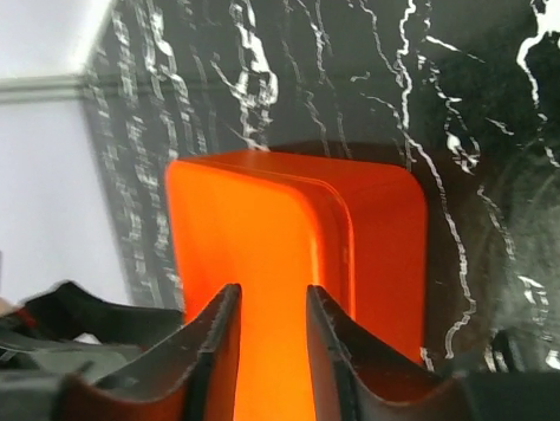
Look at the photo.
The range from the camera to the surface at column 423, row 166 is 231mm.
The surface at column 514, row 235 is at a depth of 198mm.
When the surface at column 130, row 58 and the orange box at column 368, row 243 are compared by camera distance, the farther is the surface at column 130, row 58.
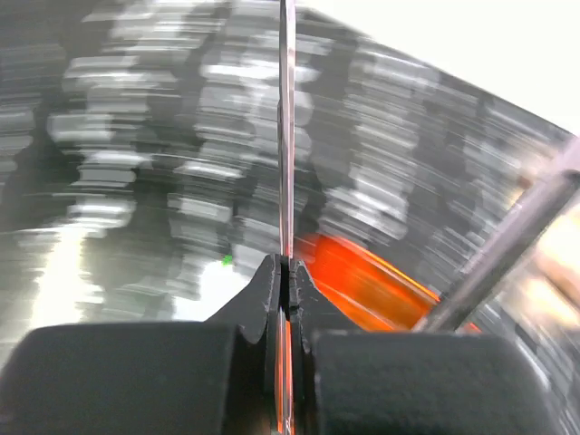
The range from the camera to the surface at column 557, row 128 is 488mm.
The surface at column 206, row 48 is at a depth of 318mm.
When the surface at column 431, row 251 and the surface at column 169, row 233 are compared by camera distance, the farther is the surface at column 431, row 251.
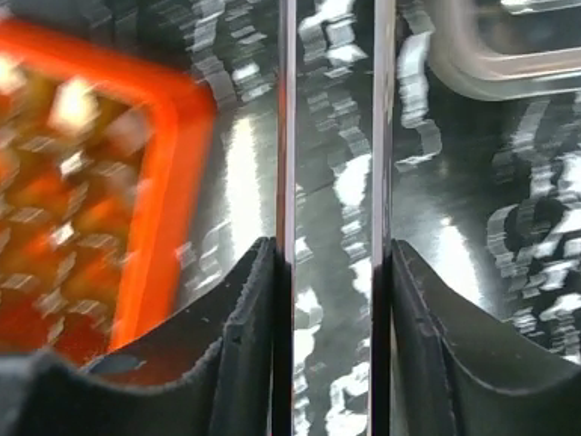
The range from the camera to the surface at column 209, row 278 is 373mm.
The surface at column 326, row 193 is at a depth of 338mm.
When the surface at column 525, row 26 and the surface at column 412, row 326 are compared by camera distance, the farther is the surface at column 525, row 26.
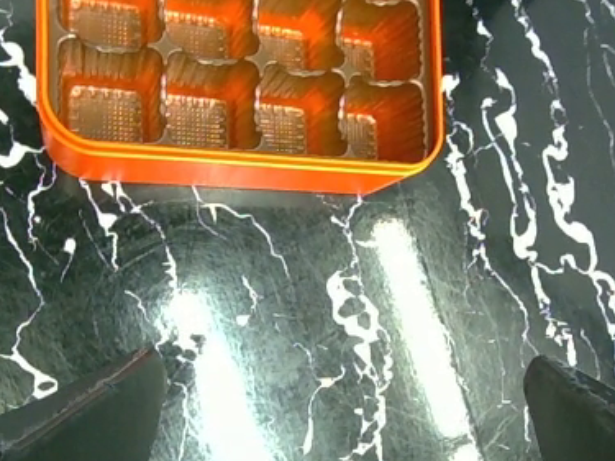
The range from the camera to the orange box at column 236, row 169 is 297mm.
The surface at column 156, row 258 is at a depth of 322mm.
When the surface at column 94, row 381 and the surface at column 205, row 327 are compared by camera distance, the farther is the surface at column 205, row 327.
